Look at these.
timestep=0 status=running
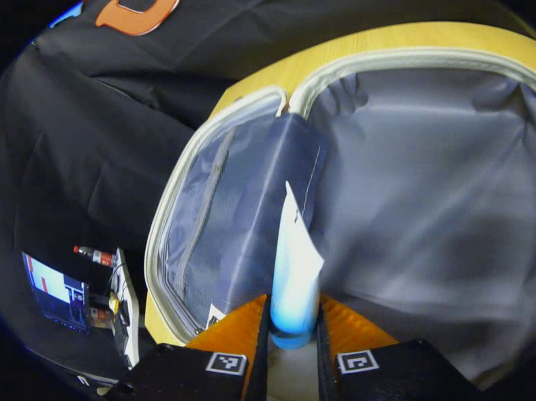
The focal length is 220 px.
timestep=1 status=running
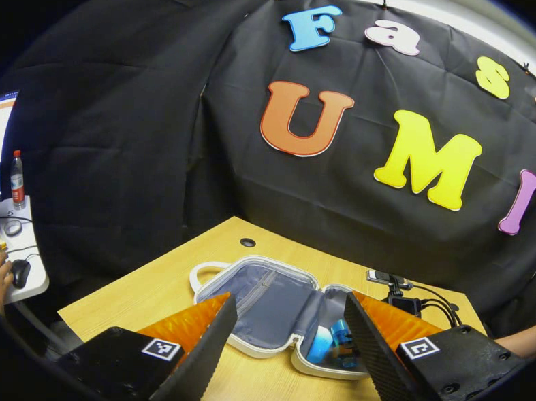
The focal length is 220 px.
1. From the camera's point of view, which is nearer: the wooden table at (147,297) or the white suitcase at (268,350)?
white suitcase
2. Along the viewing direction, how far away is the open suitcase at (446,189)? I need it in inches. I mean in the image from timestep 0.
4.0
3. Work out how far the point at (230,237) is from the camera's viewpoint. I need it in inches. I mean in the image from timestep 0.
4.8
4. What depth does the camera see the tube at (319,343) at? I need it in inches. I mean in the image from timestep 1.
11.8
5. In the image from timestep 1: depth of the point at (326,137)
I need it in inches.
26.2
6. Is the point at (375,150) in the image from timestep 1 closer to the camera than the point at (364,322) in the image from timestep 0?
No.
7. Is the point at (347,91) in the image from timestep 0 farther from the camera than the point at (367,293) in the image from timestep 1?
No.
